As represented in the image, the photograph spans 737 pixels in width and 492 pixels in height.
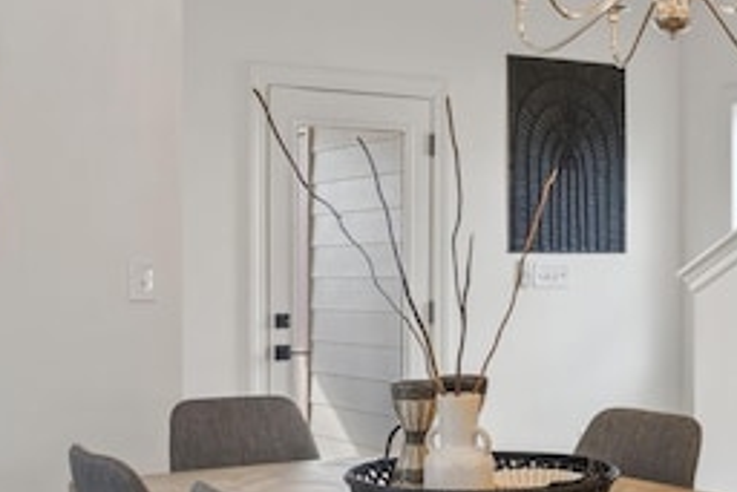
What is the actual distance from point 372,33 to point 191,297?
4.73ft

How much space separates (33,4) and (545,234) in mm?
3257

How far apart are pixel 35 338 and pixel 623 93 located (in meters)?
3.85

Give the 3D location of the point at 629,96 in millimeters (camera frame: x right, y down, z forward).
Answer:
(1328, -767, 6950)

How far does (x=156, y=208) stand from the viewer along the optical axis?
4.09 metres

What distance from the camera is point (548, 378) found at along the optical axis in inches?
260

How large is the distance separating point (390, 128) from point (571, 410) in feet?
5.42

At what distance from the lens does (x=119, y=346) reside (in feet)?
13.2

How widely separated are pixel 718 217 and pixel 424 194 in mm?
1594

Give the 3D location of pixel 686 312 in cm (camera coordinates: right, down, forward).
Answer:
(167, 35, 707)

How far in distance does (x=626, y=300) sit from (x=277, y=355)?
192 cm

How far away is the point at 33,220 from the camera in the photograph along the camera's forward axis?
3937 millimetres

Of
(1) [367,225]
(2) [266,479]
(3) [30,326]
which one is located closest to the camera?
(2) [266,479]

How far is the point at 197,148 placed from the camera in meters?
5.86

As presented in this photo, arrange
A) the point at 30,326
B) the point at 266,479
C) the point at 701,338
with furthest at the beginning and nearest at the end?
1. the point at 701,338
2. the point at 30,326
3. the point at 266,479

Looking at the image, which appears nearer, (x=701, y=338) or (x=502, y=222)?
(x=701, y=338)

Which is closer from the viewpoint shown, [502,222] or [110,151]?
[110,151]

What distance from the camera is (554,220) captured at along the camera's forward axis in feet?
21.8

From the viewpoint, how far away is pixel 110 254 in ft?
13.2

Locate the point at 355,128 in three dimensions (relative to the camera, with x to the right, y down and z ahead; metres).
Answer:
(-0.05, -0.52, 6.18)

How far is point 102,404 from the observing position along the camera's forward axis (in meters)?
4.01

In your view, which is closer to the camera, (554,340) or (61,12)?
(61,12)

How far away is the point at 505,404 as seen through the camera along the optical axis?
21.4ft
